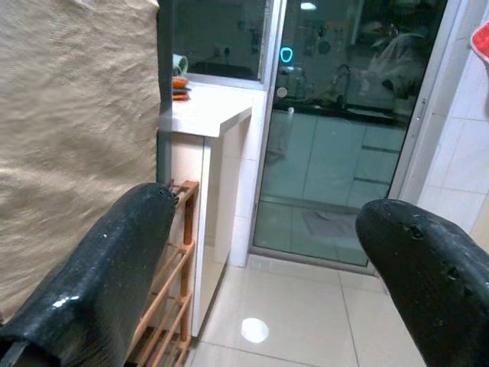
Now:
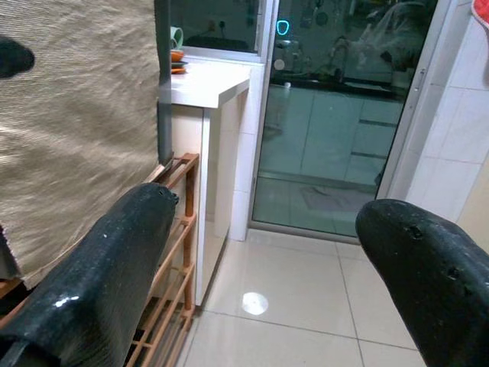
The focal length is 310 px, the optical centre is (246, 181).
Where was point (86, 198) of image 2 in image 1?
[78, 234]
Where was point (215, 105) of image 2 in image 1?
[217, 135]
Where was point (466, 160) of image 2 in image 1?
[471, 190]
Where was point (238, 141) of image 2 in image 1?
[239, 166]
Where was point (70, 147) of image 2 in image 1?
[63, 183]
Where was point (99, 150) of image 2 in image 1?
[94, 184]
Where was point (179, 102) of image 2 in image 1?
[181, 130]
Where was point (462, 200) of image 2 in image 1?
[468, 230]
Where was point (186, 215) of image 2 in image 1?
[185, 243]
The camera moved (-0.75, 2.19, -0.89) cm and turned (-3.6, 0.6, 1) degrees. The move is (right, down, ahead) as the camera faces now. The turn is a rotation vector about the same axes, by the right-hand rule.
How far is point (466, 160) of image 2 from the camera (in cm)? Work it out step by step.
In image 1: (471, 190)
Lens distortion: small
Without the rotation = (471, 190) rotated by (3.6, -0.6, -1) degrees = (466, 167)
Parallax in y = 167 - 160 = 7 px, too small to triangulate
Depth: about 108.5 cm
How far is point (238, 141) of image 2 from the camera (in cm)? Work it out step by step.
In image 1: (239, 166)
Lens distortion: small
Without the rotation = (239, 166) rotated by (3.6, -0.6, -1) degrees = (235, 147)
Parallax in y = 147 - 141 = 6 px, too small to triangulate
Depth: about 115.4 cm
